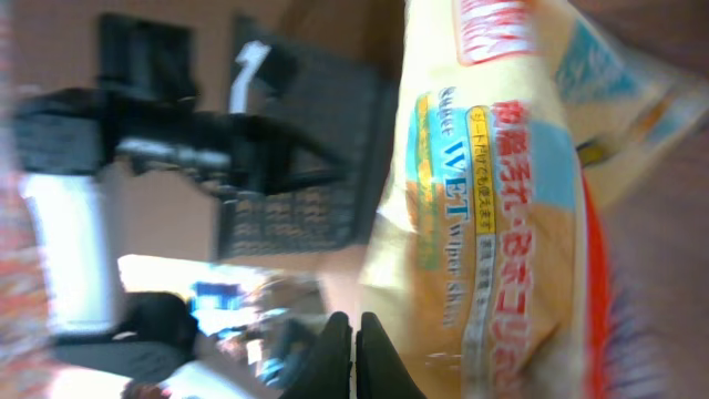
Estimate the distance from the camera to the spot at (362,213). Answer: Around 26.9 in
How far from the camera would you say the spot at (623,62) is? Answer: Around 9.1 in
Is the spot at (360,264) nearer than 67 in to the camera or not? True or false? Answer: True
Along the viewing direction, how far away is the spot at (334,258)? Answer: Around 35.6 in
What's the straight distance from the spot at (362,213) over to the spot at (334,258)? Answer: Around 10.2 in
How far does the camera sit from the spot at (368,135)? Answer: Around 25.9 in
